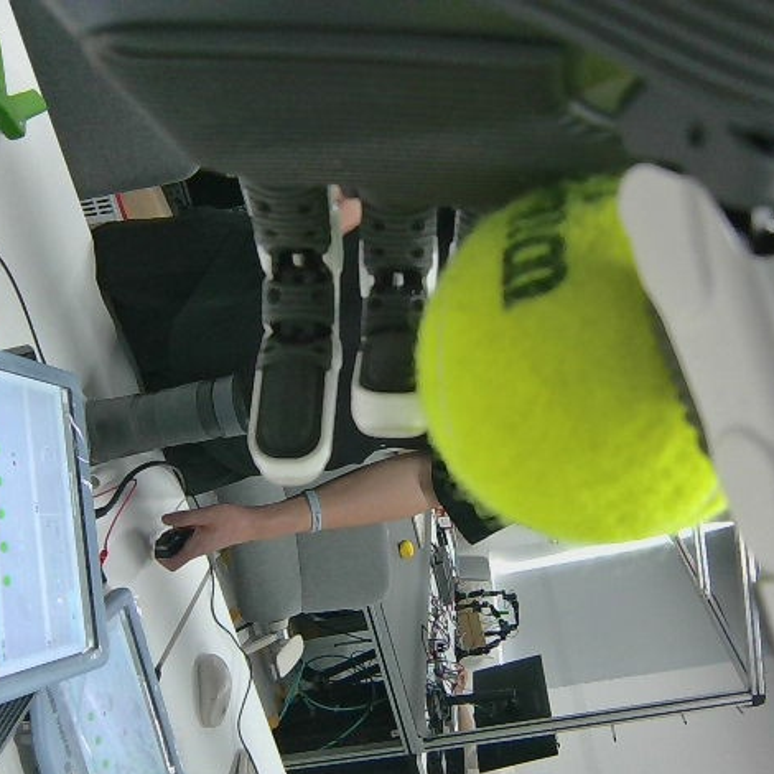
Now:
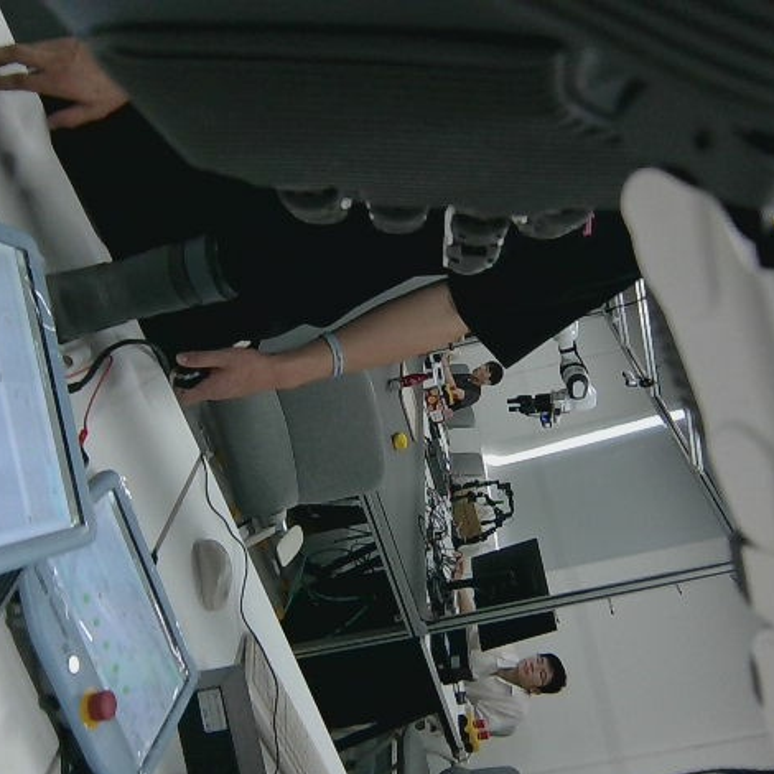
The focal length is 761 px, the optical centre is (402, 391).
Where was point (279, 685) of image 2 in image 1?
out of view
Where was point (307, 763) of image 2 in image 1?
out of view
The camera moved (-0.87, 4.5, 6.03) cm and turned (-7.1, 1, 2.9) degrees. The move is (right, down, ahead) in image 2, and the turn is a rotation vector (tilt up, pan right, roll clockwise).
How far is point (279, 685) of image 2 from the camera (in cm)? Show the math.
Same point in image 1: out of view, so can't triangulate
Depth by eye ≈ 112.7 cm
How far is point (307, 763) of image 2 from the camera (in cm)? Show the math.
Same point in image 1: out of view, so can't triangulate
Depth by eye ≈ 117.2 cm
